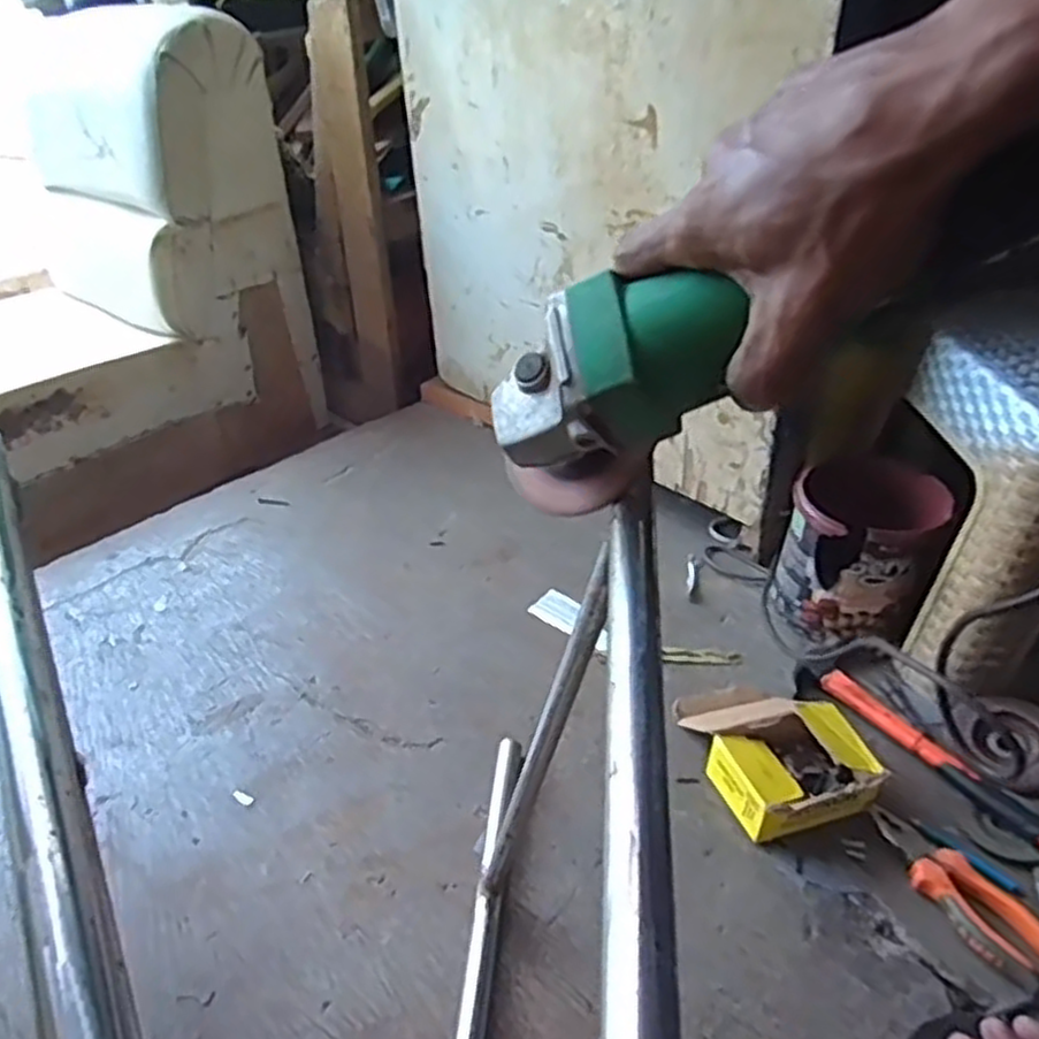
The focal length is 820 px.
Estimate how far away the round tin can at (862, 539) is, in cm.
87.0
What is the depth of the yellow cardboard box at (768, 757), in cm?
74.8
